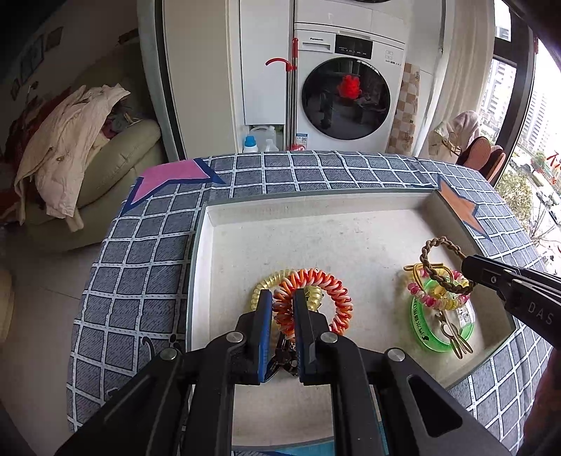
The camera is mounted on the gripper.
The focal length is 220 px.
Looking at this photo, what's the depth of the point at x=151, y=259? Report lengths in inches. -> 8.1
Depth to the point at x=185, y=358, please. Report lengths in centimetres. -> 6.8
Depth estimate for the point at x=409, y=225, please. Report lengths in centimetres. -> 23.5
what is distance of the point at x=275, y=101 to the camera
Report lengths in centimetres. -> 99.8
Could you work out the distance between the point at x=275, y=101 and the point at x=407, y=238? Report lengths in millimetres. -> 1090
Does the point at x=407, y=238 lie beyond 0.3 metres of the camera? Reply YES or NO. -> NO
